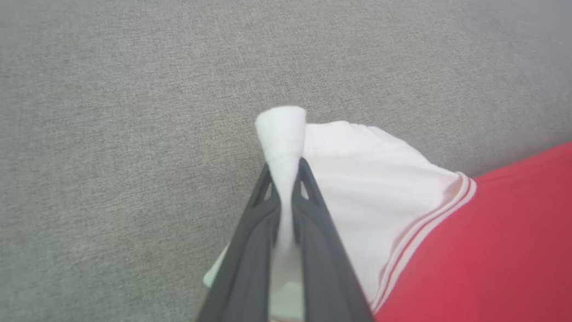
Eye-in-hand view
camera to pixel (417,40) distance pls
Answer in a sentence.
It's roughly 26.4 cm from the lens.
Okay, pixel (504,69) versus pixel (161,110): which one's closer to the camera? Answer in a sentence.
Pixel (161,110) is nearer.
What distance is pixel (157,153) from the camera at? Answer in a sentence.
Its depth is about 18.1 cm.
